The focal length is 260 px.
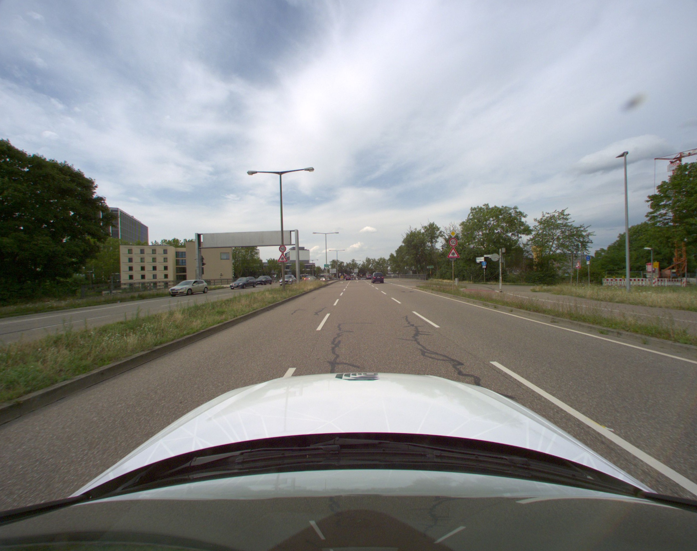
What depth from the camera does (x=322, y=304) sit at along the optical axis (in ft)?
45.2

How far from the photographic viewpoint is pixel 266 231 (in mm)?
31966

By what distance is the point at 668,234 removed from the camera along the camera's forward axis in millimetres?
24006

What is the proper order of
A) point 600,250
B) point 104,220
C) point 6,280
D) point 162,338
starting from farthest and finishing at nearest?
point 600,250, point 104,220, point 6,280, point 162,338

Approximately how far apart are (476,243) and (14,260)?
49547mm

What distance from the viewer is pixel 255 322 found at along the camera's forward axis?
8.88 meters

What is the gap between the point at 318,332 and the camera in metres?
6.94

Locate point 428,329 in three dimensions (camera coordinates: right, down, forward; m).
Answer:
(2.00, 1.44, 6.92)

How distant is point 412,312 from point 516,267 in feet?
103

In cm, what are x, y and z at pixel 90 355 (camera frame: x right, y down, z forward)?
(-445, 135, 441)

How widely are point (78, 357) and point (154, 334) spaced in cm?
145

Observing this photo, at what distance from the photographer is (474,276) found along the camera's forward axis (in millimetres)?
35191

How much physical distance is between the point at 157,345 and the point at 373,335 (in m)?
4.56

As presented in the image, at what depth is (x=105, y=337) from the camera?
17.3ft

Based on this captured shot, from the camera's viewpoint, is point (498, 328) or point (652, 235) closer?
point (498, 328)

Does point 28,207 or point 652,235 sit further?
point 652,235

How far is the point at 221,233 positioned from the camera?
32.0 m

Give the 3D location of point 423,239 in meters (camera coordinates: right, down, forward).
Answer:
(11.79, -5.77, 43.68)

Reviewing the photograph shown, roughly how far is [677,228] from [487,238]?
54.0 ft

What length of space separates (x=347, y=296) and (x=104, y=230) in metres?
24.3

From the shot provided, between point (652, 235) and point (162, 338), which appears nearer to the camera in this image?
point (162, 338)

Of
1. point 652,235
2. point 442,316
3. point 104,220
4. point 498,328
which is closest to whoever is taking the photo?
point 498,328

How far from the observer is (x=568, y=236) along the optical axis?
31058mm
